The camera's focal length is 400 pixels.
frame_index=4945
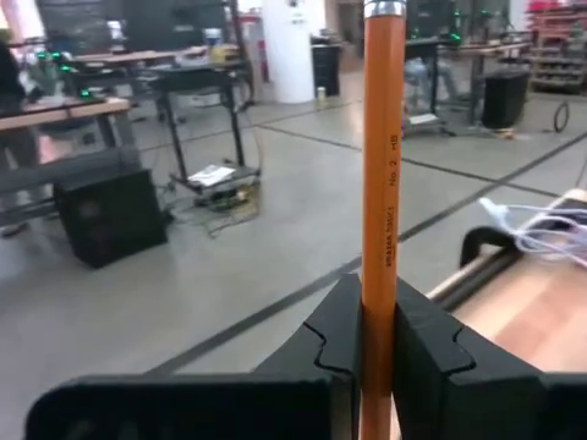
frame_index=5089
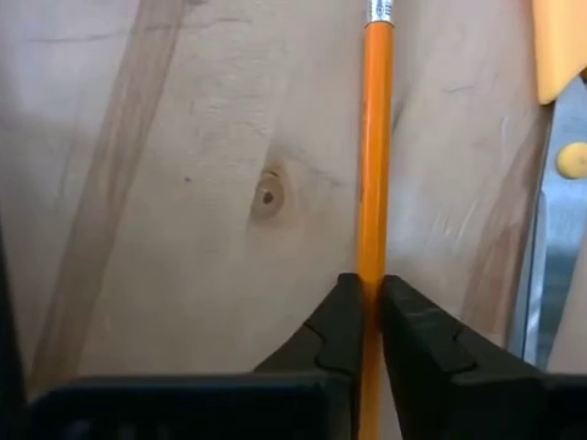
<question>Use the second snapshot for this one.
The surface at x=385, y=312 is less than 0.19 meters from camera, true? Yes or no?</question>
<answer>Yes.</answer>
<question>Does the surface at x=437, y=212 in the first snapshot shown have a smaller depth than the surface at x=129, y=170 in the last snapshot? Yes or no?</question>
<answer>No.</answer>
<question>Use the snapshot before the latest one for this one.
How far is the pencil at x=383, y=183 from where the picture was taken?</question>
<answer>0.08 meters.</answer>
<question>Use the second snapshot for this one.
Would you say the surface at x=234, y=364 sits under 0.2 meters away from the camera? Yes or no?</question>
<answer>Yes.</answer>
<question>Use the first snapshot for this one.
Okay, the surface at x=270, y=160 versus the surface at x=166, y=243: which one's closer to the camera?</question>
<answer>The surface at x=166, y=243.</answer>
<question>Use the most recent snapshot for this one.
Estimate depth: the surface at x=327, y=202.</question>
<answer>0.10 meters.</answer>
